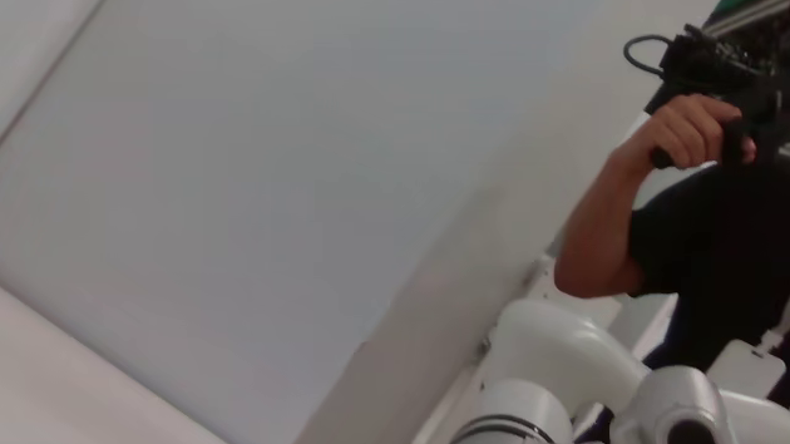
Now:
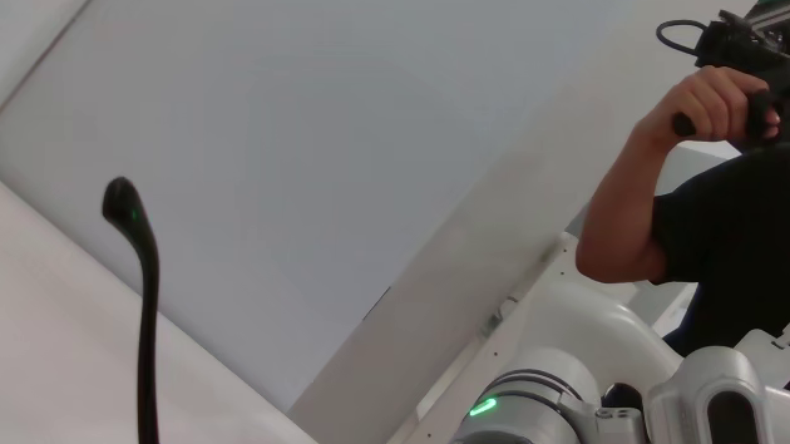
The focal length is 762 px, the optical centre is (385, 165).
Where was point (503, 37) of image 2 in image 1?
[460, 77]
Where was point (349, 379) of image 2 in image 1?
[341, 422]
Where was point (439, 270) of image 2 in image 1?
[423, 303]
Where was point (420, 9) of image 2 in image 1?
[377, 56]
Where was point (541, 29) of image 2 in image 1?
[496, 67]
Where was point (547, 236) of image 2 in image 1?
[527, 260]
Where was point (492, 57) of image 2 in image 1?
[451, 97]
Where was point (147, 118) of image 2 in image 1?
[113, 185]
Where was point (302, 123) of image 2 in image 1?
[270, 177]
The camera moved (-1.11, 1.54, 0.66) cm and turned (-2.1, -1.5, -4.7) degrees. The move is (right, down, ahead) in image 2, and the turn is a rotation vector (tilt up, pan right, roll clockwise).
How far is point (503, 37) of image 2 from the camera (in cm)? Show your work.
Same point in image 1: (460, 77)
Lens distortion: small
Corrected for the turn = (460, 77) rotated by (2.1, 1.5, 4.7) degrees = (489, 56)
Shift in y = 56 − 37 = 19 px
Pixels from centre = 56 − 165 = -109 px
Depth = (focal length × move down − pixels from centre × move ahead) / shift = (762 × 1.54 − (-109) × 0.66) / 19 = (1173.48 − (-71.94)) / 19 = 1245.42 / 19 = 65.5 cm
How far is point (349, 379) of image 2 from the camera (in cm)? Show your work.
Same point in image 1: (341, 422)
Lens distortion: small
Corrected for the turn = (341, 422) rotated by (2.1, 1.5, 4.7) degrees = (342, 387)
Shift in y = 387 − 379 = 8 px, too small to triangulate
Estimated depth ≈ 128.5 cm
